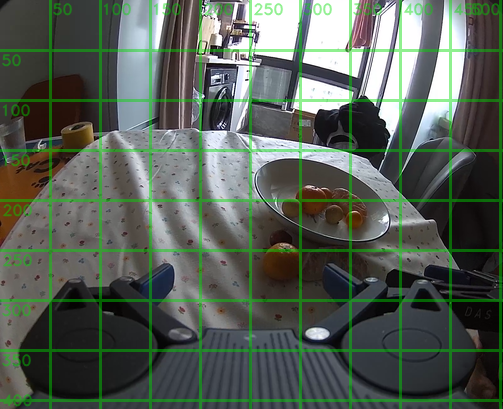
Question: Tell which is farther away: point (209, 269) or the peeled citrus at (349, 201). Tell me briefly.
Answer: Farther: the peeled citrus at (349, 201)

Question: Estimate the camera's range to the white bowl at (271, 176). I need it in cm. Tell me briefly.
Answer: Roughly 35.5 cm.

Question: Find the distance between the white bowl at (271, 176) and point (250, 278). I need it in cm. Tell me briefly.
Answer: Close to 17.7 cm.

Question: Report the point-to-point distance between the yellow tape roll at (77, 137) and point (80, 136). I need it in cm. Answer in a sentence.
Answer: They're about 0.8 cm apart.

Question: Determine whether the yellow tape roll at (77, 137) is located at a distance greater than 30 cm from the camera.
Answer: yes

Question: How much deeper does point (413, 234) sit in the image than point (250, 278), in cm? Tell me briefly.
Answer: 9.6 cm more distance.

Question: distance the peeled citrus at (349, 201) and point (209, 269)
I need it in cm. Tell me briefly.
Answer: 23.8 cm or so.

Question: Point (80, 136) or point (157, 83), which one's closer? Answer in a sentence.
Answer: Point (80, 136) is closer to the camera.

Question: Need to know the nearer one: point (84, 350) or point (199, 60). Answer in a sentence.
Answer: That's point (84, 350).

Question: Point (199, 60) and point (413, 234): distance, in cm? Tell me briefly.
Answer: ~159.4 cm

